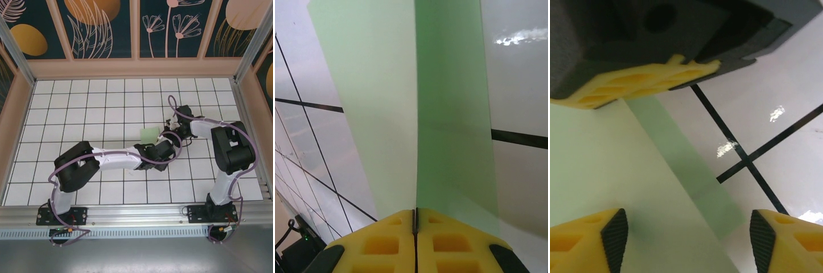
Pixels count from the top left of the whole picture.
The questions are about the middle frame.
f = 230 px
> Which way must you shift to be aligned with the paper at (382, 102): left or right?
left
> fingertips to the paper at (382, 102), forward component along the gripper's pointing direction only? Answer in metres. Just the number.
0.041
